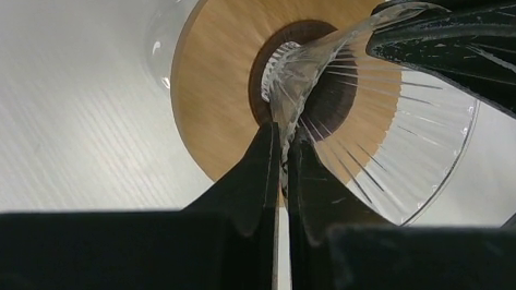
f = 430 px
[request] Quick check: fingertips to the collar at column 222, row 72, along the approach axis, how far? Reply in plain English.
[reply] Along where the gripper points, the separation between its tips and the collar at column 222, row 72 is 0.032 meters.
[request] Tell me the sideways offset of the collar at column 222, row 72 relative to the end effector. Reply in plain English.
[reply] The TCP must translate sideways to align with the collar at column 222, row 72, by 0.025 meters to the left.
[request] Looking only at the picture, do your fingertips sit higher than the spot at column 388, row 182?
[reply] Yes.
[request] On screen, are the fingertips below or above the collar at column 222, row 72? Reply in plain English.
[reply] In the image, the fingertips are below the collar at column 222, row 72.
